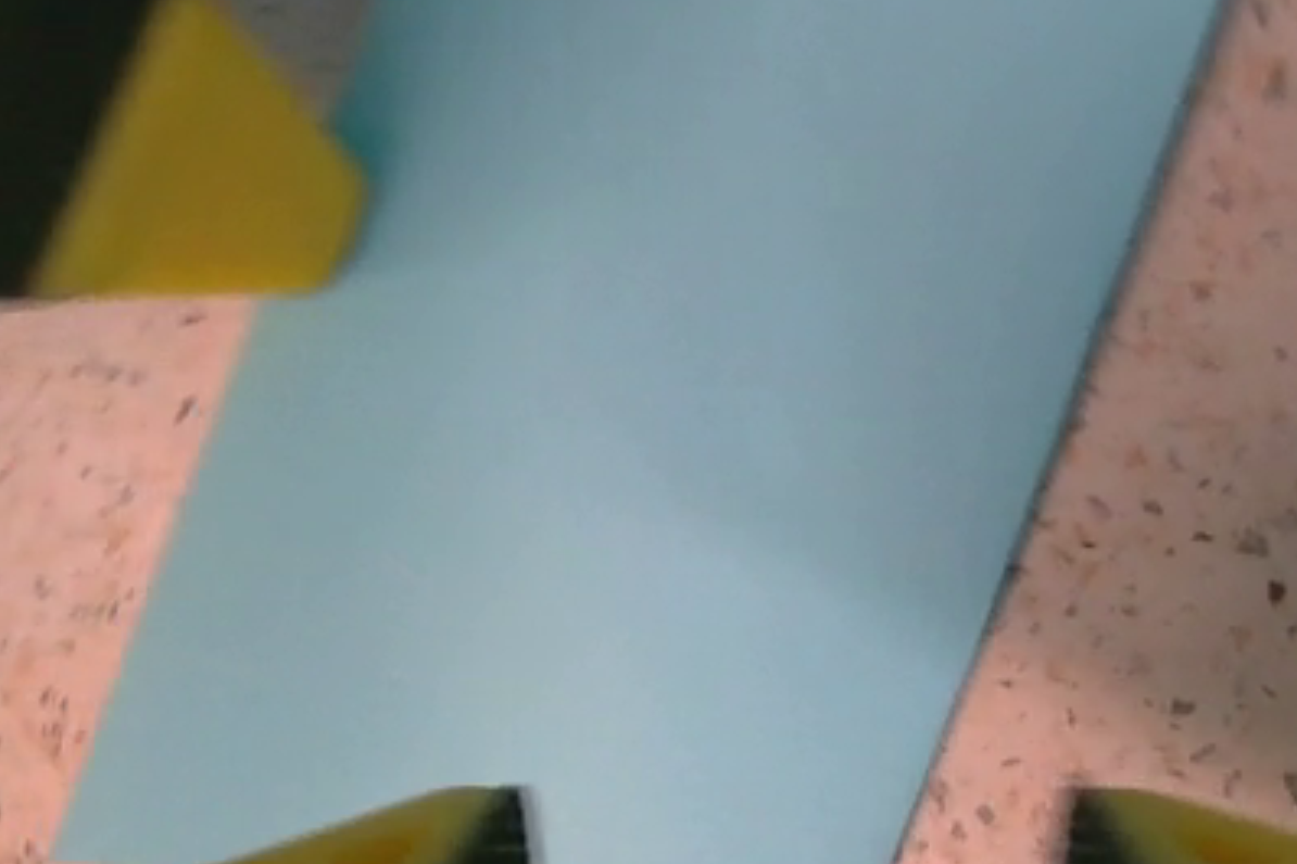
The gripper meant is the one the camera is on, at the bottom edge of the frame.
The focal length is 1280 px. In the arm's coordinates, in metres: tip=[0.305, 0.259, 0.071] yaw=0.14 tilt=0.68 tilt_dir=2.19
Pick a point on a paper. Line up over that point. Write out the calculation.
Paper: pixel (773, 236)
Going straight down, the gripper lands at: (980, 735)
Gap right in the image ~ -0.026 m
Gap up in the image ~ 0.062 m
Image right, in the arm's axes = (cos(yaw), sin(yaw)) = (cos(0.14), sin(0.14)) = (0.990, 0.140)
Image up, in the arm's axes = (-sin(yaw), cos(yaw)) = (-0.140, 0.990)
Move = gap right * image right + gap up * image up = -0.026 * (0.990, 0.140) + 0.062 * (-0.140, 0.990) = (-0.034, 0.058) m
Goal = tip + move = (0.305, 0.259) + (-0.034, 0.058) = (0.271, 0.317) m
Length of the move = sqrt((-0.034)**2 + 0.058**2) = 0.067 m
Lined up already (within 0.02 m)? 0.067 >= 0.02, so no
